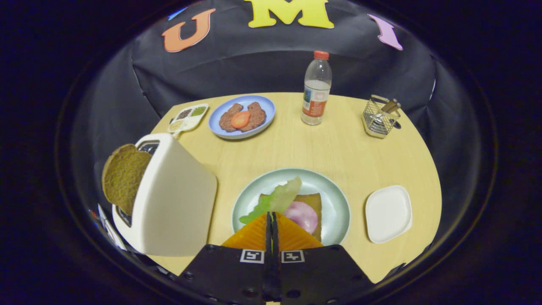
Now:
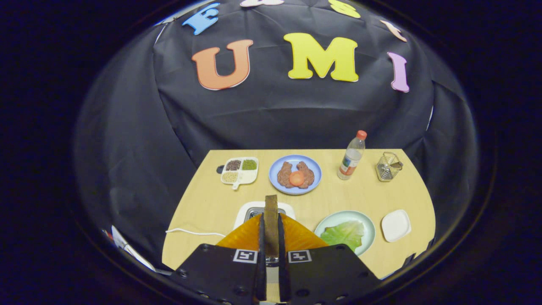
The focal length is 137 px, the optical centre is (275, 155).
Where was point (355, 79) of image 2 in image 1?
[330, 26]
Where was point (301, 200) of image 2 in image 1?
[241, 147]
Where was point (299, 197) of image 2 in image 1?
[239, 143]
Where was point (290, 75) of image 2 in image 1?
[251, 25]
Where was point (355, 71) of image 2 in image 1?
[329, 19]
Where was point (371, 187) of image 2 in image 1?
[353, 141]
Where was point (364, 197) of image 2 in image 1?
[340, 151]
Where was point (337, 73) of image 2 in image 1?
[306, 19]
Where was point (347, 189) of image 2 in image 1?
[313, 138]
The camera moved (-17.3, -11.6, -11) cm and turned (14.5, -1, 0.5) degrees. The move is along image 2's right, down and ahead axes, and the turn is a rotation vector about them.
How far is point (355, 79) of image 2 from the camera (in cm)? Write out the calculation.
In image 1: (330, 26)
Lens distortion: too large to triangulate
Estimated depth ≈ 48.2 cm
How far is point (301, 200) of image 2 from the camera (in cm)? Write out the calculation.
In image 1: (241, 147)
Lens distortion: too large to triangulate
Estimated depth ≈ 44.1 cm
